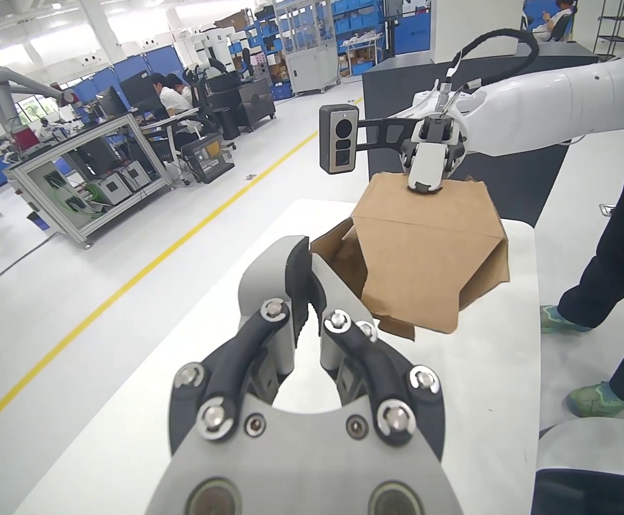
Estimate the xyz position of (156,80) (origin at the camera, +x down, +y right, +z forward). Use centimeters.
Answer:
(-185.7, -162.9, 234.3)

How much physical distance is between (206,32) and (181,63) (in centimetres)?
323.1

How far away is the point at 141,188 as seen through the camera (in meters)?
2.59

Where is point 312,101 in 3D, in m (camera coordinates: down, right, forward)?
(-3.116, 0.001, 4.707)

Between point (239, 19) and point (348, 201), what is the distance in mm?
7196

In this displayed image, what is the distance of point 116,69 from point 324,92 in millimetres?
4876

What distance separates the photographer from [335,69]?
17.199 feet

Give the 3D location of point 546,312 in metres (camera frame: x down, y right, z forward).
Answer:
(0.225, 0.960, 0.939)

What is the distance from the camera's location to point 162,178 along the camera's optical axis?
2.73 metres

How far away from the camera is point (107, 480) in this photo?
0.31 metres

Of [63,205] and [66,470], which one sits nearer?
[66,470]

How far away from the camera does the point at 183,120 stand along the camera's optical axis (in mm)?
2811

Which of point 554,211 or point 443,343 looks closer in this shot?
point 443,343

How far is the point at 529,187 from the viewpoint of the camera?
89.2 cm

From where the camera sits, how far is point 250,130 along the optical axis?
410.7cm

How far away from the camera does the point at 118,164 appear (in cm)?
271.5

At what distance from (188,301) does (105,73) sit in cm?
697.8

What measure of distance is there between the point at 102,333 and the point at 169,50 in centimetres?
717.4

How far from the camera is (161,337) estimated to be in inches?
51.64

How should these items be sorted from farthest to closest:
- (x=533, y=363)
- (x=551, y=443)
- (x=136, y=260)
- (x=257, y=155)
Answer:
(x=257, y=155) > (x=136, y=260) > (x=551, y=443) > (x=533, y=363)

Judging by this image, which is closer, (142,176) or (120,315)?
(120,315)

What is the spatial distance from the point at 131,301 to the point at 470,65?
2144 millimetres

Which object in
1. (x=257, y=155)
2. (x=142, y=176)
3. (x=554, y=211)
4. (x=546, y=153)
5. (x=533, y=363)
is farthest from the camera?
(x=257, y=155)
